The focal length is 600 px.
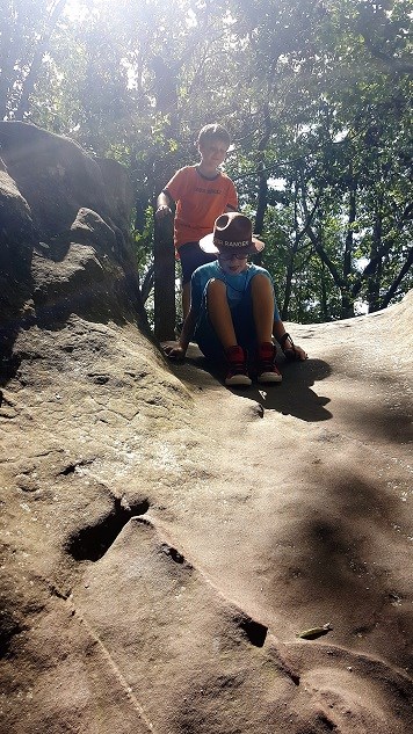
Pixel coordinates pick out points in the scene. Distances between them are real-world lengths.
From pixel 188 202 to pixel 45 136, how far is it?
1370mm

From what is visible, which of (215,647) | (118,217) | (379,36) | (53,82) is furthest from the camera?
(53,82)

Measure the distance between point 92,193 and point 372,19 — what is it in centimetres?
714

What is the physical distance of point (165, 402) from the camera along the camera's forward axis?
274 centimetres

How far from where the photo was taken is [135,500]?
6.52 ft

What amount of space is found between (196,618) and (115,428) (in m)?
1.02

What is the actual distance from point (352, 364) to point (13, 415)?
2.45 metres

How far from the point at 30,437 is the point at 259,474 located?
0.86 meters

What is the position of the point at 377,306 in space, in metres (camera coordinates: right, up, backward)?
(4.96, 1.75, -17.25)

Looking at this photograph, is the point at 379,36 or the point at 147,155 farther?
the point at 147,155

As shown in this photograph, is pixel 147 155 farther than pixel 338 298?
No

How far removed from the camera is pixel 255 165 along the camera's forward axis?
14375mm

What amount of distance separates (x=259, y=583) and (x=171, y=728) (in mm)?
521

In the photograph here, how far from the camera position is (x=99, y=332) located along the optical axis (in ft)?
10.0

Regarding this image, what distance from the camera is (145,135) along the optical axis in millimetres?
11398

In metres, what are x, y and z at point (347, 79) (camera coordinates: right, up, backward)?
(2.62, 5.35, -11.06)

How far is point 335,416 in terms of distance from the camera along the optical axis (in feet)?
10.1

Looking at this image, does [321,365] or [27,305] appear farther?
[321,365]

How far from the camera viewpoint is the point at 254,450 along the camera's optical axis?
8.24 ft

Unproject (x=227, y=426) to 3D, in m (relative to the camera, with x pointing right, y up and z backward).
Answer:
(0.10, -0.28, -2.80)

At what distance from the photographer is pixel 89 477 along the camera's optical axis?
2033 mm

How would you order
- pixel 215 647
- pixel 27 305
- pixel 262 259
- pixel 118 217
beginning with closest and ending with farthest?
pixel 215 647, pixel 27 305, pixel 118 217, pixel 262 259

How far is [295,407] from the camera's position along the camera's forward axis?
3.31 m
